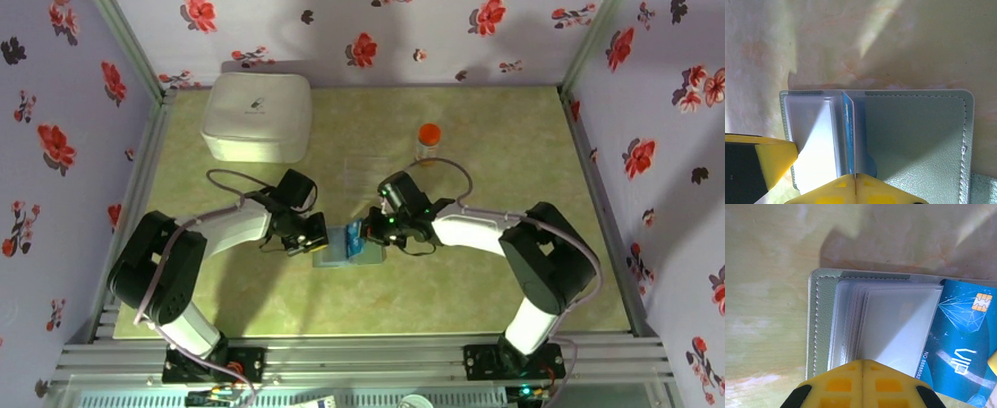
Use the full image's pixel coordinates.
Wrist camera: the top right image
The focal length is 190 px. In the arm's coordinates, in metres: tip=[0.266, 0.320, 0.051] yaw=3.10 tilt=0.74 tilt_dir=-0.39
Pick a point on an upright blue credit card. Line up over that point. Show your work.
Upright blue credit card: at (849, 133)
Spot straight below the gripper: (887, 161)
Offset right in the picture ≈ -0.028 m
Offset up in the picture ≈ 0.013 m
Picture right, in the arm's axes = (cos(yaw), sin(yaw)) = (cos(3.10), sin(3.10)) = (-0.999, 0.042)
Picture up, in the arm's axes = (-sin(yaw), cos(yaw)) = (-0.042, -0.999)
Move = offset right × picture right + offset up × picture up = -0.028 × (-0.999, 0.042) + 0.013 × (-0.042, -0.999) = (0.027, -0.014) m
Target = tip + move = (0.266, 0.320) + (0.027, -0.014) = (0.293, 0.306) m
Distance to move = √(0.027² + (-0.014)²) = 0.030 m
Lined up already (within 0.02 m)? 0.030 ≥ 0.02, so no
